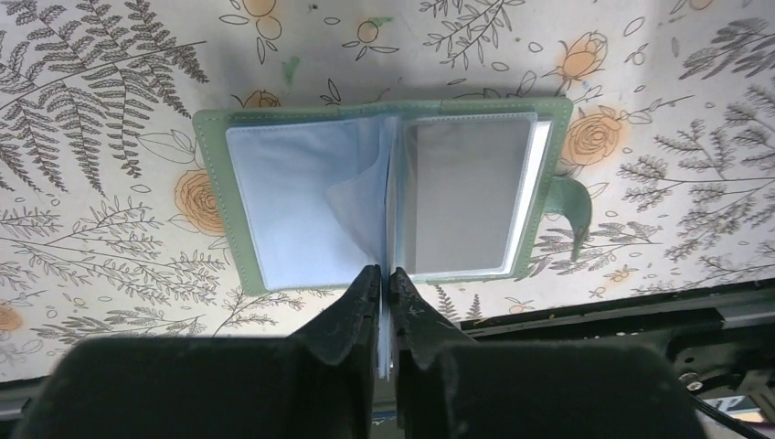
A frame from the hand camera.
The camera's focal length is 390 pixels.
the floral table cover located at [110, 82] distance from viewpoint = 16.6 centimeters.
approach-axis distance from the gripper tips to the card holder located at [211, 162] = 6.0 centimeters.
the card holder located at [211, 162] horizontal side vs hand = Left.
